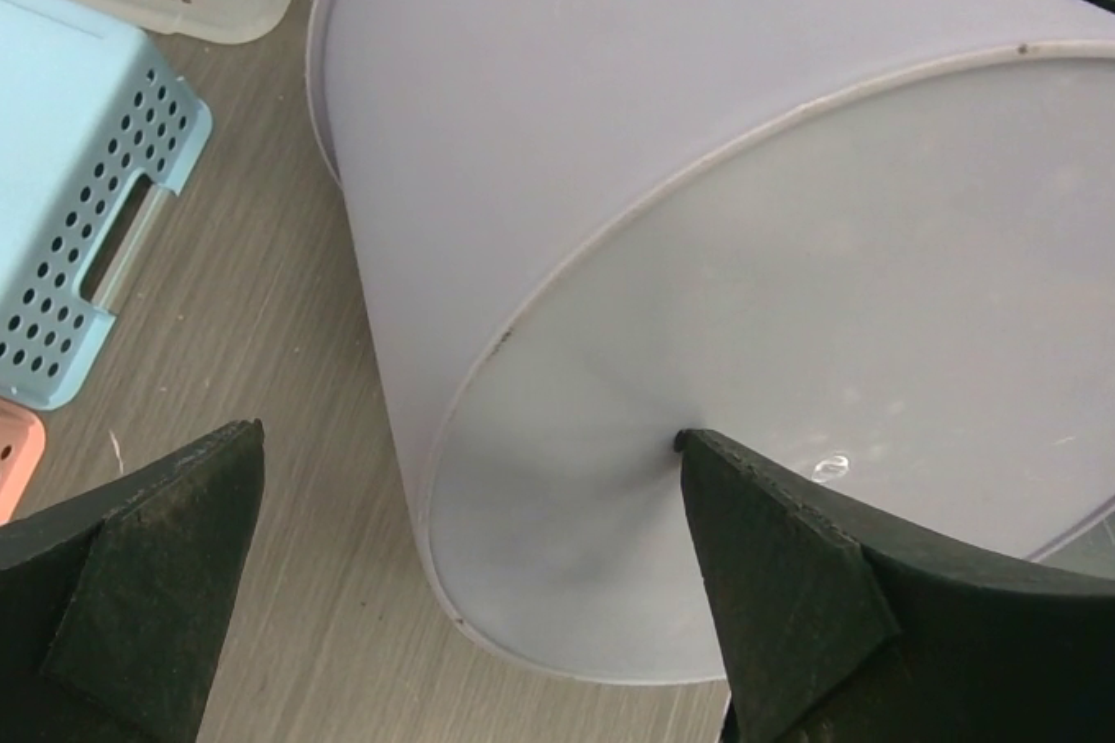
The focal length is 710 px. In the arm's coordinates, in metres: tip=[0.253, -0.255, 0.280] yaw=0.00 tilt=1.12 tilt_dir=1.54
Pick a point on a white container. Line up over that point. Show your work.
White container: at (760, 200)
Where the gripper would land: (469, 438)
Error right in the picture ≈ 0.044 m
Error up in the picture ≈ 0.032 m
Picture right, in the arm's axes = (cos(yaw), sin(yaw)) = (cos(0.00), sin(0.00)) = (1.000, 0.000)
Picture up, in the arm's axes = (-sin(yaw), cos(yaw)) = (0.000, 1.000)
Move = error right · picture right + error up · picture up = 0.044 · (1.000, 0.000) + 0.032 · (0.000, 1.000) = (0.044, 0.032) m
Goal = tip + move = (0.253, -0.255) + (0.044, 0.032) = (0.297, -0.223) m
Length of the move = √(0.044² + 0.032²) = 0.054 m
Lined up to begin with (within 0.02 m)? 0.054 ≥ 0.02, so no
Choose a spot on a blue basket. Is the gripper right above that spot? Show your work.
Blue basket: at (2, 127)
Where the gripper would land: (469, 438)
Error right in the picture ≈ -0.219 m
Error up in the picture ≈ 0.170 m
Picture right, in the arm's axes = (cos(yaw), sin(yaw)) = (cos(0.00), sin(0.00)) = (1.000, 0.000)
Picture up, in the arm's axes = (-sin(yaw), cos(yaw)) = (0.000, 1.000)
Move = error right · picture right + error up · picture up = -0.219 · (1.000, 0.000) + 0.170 · (0.000, 1.000) = (-0.219, 0.170) m
Goal = tip + move = (0.253, -0.255) + (-0.219, 0.170) = (0.034, -0.085) m
Length of the move = √((-0.219)² + 0.170²) = 0.277 m
Lined up (within 0.02 m)? 0.277 ≥ 0.02, so no
